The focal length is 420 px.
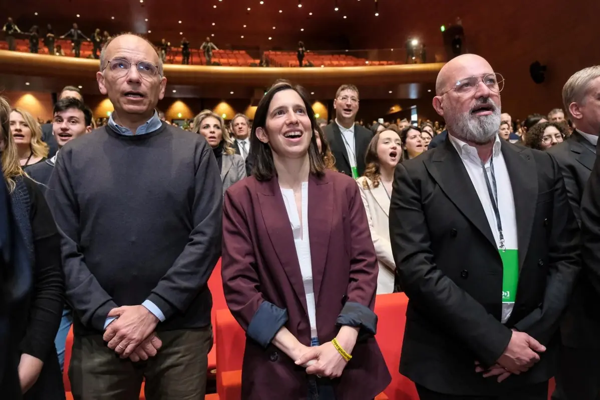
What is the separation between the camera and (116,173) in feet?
5.05

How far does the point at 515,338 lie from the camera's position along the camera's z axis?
141cm

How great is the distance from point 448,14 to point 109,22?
11.7 m

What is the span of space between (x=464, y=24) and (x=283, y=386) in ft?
47.0

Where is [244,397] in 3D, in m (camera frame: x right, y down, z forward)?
(-0.19, 0.68, 1.45)

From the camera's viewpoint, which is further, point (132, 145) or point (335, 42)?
point (335, 42)

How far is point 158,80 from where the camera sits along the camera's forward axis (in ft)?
5.55

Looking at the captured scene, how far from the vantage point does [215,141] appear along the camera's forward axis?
12.6ft

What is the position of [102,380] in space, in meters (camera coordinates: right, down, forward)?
(-0.68, 0.63, 1.47)

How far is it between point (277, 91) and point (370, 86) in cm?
1353

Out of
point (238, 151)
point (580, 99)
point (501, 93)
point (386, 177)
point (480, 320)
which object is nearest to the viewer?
point (480, 320)

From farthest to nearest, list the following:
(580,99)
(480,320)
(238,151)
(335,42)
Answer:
1. (335,42)
2. (238,151)
3. (580,99)
4. (480,320)

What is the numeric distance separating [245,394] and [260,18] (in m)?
15.9

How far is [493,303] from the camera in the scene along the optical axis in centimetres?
147

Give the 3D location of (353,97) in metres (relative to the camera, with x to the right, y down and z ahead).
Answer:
(0.54, -1.04, 4.31)

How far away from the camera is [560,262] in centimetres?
153

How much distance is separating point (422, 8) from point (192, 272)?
1524 centimetres

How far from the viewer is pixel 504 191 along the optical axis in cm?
155

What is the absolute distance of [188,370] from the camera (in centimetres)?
153

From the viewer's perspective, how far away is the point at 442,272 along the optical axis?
4.93ft

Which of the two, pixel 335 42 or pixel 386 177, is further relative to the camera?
pixel 335 42

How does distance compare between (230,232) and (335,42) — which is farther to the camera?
(335,42)

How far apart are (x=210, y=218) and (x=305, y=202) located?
0.36m
